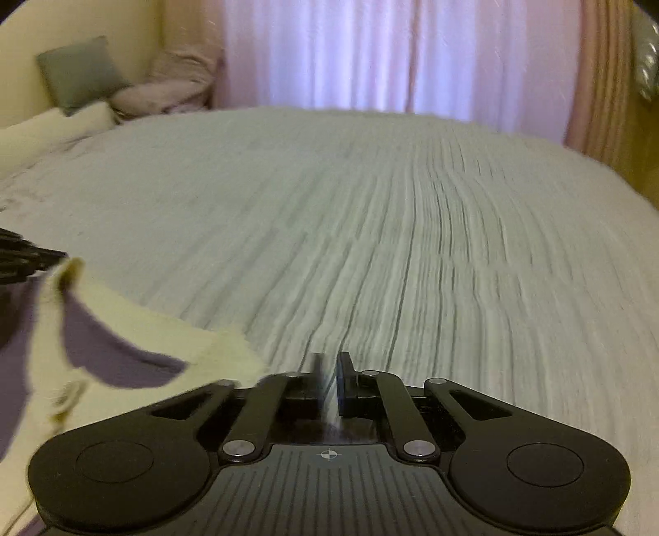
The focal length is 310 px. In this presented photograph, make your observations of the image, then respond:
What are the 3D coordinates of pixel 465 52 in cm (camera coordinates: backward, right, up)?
(-77.9, 47.6, 80.8)

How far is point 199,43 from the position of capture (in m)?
0.94

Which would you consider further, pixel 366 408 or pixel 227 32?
pixel 227 32

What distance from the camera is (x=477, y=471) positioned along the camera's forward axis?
0.150 ft

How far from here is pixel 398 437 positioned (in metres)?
0.06

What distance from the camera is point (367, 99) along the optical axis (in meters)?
1.01

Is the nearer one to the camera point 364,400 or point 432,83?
point 364,400

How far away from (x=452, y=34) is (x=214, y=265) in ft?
3.70

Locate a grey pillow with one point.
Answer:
(78, 70)

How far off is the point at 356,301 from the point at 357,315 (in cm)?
1.3

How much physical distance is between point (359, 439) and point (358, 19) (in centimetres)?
125.8

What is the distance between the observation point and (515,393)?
155 millimetres

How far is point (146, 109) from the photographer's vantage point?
929 millimetres

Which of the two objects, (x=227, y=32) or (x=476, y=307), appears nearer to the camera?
(x=476, y=307)

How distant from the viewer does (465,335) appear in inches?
7.54

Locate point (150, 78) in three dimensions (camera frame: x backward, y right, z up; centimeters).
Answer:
(-101.2, -84.6, 95.2)

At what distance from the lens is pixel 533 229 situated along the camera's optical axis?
312 millimetres

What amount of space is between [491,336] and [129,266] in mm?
301
